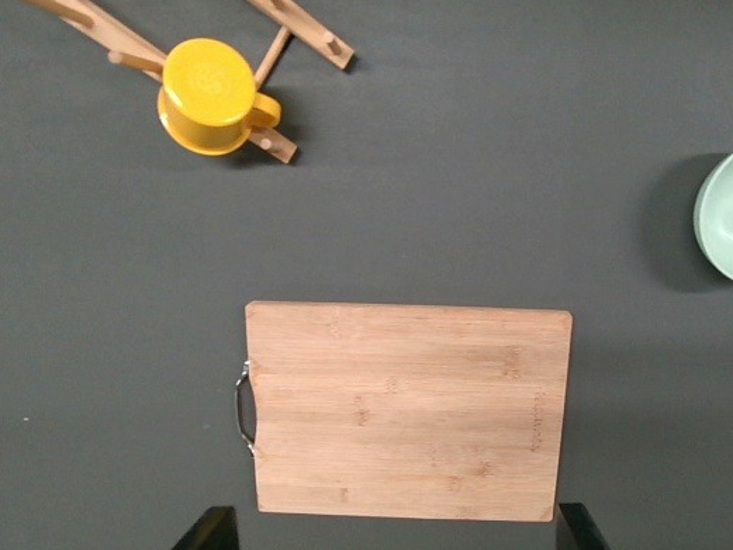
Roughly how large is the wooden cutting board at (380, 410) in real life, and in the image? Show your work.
Real size ≈ 32.5 cm
Edges: (256, 406), (561, 416)
Size in the image = sqrt((561 - 256)^2 + (416 - 406)^2) = 305 px
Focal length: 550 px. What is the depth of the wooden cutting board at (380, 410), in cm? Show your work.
Distance = focal length * real size / size in the image = 550 * 32.5 / 305 = 58.6 cm
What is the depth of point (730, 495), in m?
0.612
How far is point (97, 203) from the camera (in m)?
0.542
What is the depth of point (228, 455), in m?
0.608
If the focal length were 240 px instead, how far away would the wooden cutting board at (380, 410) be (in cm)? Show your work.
Distance = focal length * real size / size in the image = 240 * 32.5 / 305 = 25.6 cm
